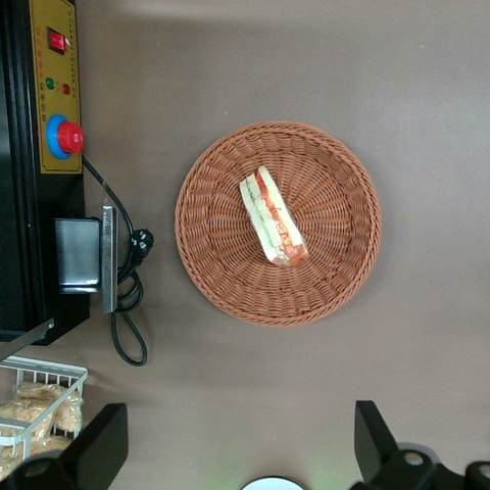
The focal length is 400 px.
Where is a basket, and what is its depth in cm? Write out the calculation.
Location: (213, 249)
Edge pixels: (175, 224), (381, 224)
Size in pixels = 381 - 175 = 206 px
Actual size ≈ 29.1 cm
Distance from the camera = focal length · actual size / size in pixels = 400 · 29.1 / 206 = 56.5 cm
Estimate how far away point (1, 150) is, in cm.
45.2
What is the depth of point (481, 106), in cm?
57.7
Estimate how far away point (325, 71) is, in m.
0.570
